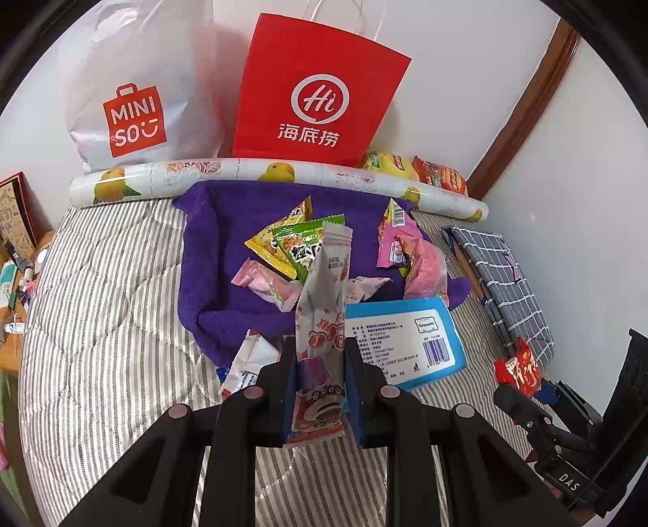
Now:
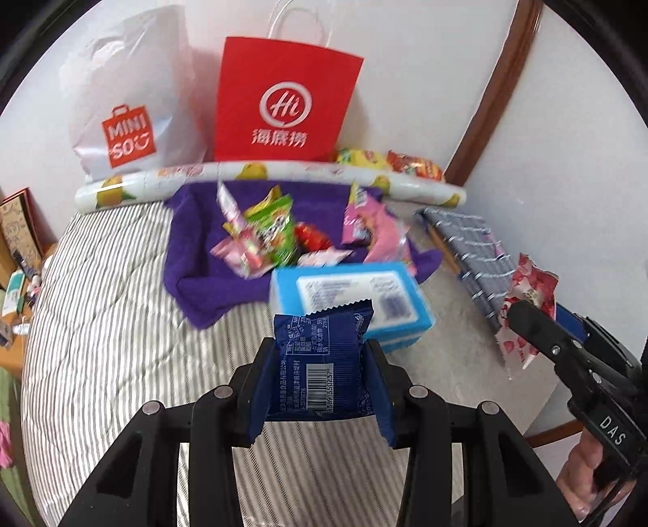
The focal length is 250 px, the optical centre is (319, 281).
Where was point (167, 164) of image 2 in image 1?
[178, 157]
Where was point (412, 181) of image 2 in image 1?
[440, 193]
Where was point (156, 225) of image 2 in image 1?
[164, 229]
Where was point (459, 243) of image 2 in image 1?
[484, 268]
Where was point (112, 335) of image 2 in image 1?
[118, 368]
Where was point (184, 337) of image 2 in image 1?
[204, 376]
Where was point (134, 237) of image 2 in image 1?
[138, 243]
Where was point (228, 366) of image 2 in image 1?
hidden
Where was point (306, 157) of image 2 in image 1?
[335, 160]
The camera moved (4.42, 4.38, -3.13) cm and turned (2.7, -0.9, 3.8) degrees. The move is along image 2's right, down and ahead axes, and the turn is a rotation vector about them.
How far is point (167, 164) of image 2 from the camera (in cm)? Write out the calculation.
In image 1: (178, 157)
Lens distortion: too large to triangulate
Estimated depth ≈ 32.1 cm
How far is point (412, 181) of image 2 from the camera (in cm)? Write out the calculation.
In image 1: (440, 193)
Lens distortion: too large to triangulate
Estimated depth ≈ 49.3 cm
